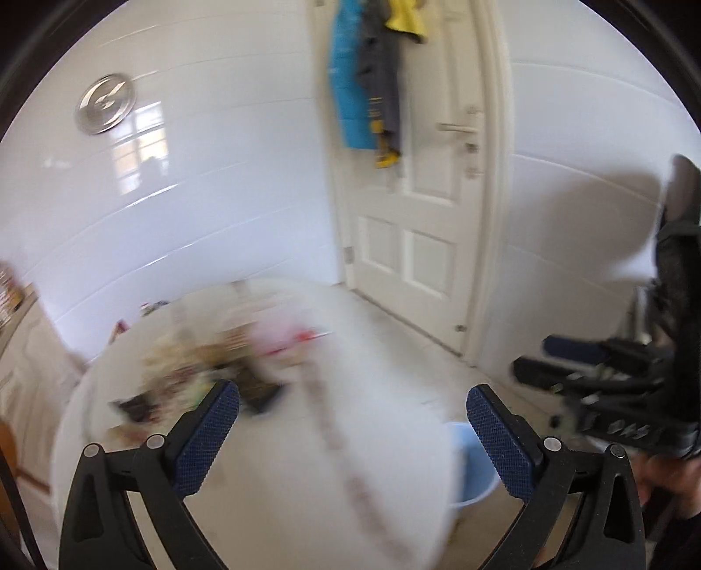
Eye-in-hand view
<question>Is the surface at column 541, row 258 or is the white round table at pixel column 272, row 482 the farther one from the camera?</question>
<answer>The surface at column 541, row 258.</answer>
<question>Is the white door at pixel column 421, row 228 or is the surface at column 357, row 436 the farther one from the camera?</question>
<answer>The white door at pixel column 421, row 228.</answer>
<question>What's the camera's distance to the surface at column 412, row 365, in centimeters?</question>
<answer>26.2 cm.</answer>
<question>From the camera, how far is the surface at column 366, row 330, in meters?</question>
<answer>0.317 m.</answer>
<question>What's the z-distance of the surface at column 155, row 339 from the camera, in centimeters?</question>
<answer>33.5 cm.</answer>
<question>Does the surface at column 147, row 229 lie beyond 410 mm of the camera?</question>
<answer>Yes.</answer>
